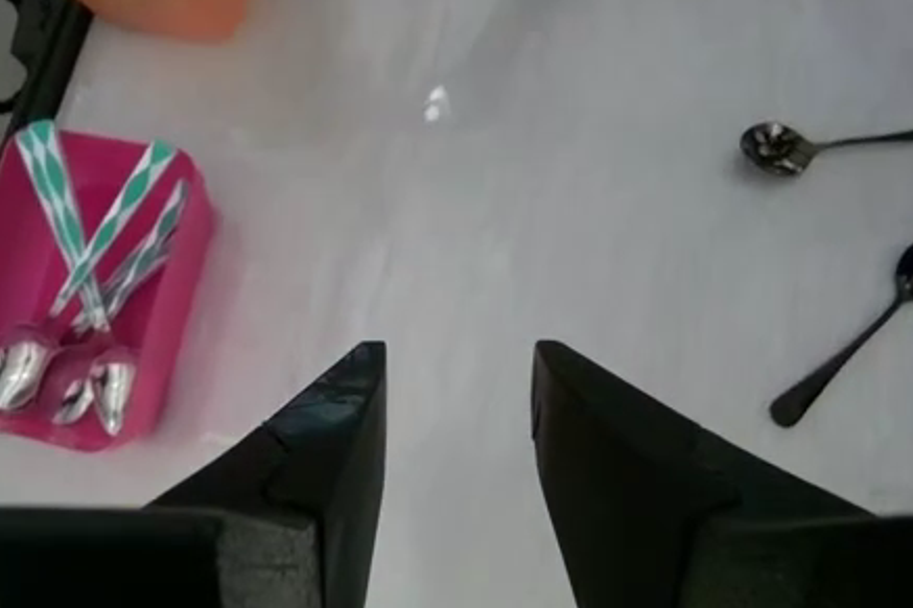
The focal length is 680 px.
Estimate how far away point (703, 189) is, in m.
0.45
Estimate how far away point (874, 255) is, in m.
0.43
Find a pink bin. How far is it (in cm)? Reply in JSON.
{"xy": [161, 322], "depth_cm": 41.1}
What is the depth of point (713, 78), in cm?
47.5
